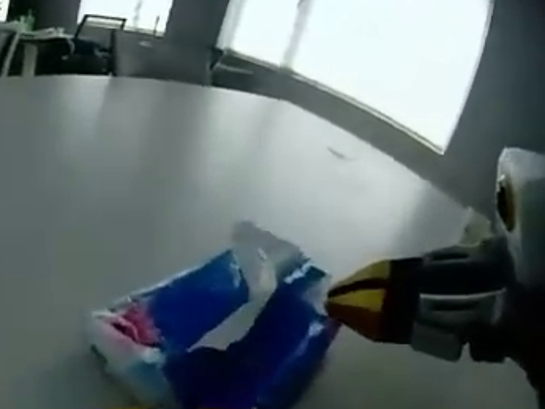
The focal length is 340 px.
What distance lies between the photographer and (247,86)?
7.507 feet

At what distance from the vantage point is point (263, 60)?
224.2 cm

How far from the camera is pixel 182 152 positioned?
0.394 meters

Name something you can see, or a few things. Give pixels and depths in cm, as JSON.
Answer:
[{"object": "white counter", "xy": [15, 199], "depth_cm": 21.8}]

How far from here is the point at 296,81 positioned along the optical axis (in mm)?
2085

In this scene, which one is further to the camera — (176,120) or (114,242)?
(176,120)

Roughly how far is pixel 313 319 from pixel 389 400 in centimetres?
8.9

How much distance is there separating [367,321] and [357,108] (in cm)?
187.5

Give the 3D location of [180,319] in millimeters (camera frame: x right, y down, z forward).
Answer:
(-38, 48, 131)

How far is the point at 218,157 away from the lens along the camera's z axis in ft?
1.359

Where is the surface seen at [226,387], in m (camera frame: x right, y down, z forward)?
(-0.016, 0.073, 0.120)

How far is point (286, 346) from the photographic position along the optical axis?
5.90 inches

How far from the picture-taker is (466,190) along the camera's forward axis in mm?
1566

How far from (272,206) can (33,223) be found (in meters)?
0.229

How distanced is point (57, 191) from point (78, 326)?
0.147m

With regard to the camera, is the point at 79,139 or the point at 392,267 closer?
the point at 392,267

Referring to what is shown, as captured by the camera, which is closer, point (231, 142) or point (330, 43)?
point (231, 142)

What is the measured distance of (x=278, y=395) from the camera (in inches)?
5.27
